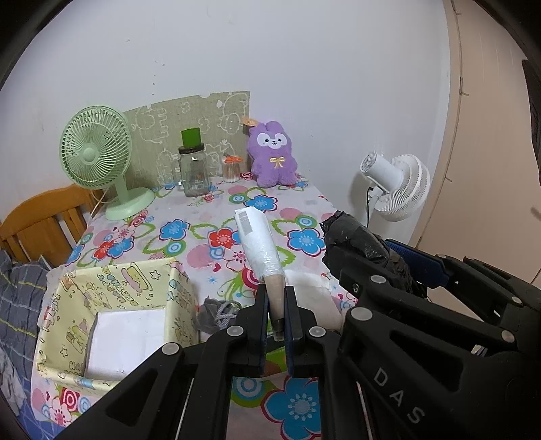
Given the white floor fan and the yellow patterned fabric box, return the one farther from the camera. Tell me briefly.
the white floor fan

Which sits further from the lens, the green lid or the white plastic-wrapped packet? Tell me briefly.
Farther: the green lid

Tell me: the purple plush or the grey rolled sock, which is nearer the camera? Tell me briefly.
The closer one is the grey rolled sock.

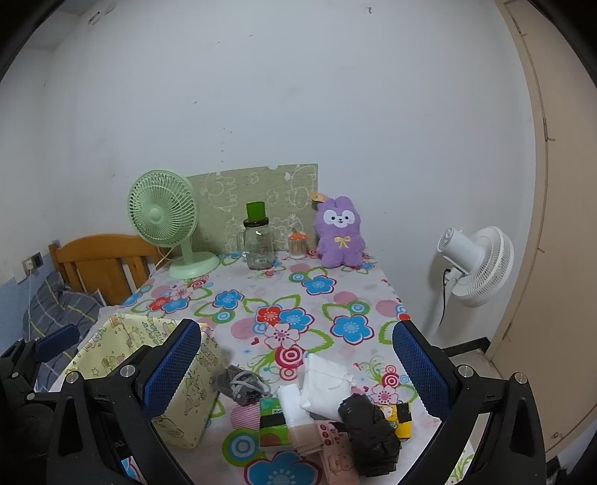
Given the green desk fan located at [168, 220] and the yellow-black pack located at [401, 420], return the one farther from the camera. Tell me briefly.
the green desk fan

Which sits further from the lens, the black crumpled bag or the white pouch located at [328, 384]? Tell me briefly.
Farther: the white pouch

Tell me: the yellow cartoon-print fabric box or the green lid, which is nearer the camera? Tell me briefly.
The closer one is the yellow cartoon-print fabric box.

